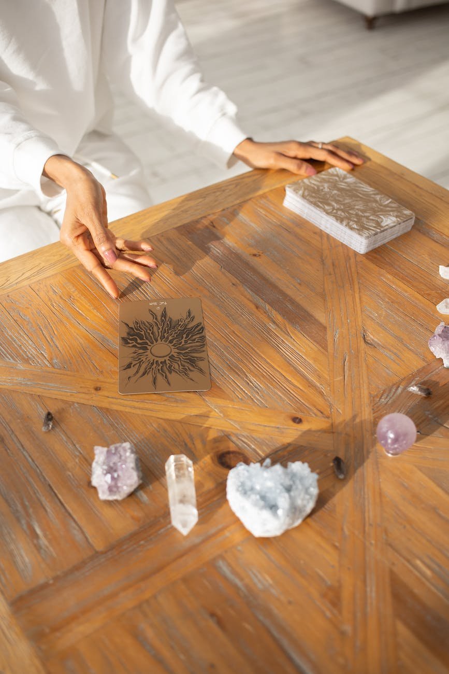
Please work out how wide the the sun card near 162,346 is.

About 8.0 centimetres

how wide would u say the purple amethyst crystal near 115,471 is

About 3.8 centimetres

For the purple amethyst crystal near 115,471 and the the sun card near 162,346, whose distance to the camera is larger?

The the sun card

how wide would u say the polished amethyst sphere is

About 3.5 centimetres

